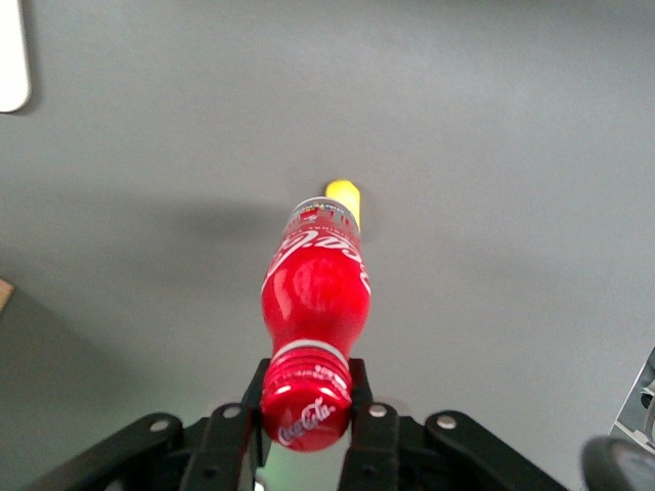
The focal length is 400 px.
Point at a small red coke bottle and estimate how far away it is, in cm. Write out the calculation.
Location: (314, 291)
Endpoints: (265, 324), (364, 324)
Apparent size = 364 - 265 = 99 px
Actual size ~ 4.1 cm
Depth = focal length * actual size / apparent size = 400 * 4.1 / 99 = 16.6 cm
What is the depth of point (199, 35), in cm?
45.9
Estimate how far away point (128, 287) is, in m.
0.554
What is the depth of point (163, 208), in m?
0.521
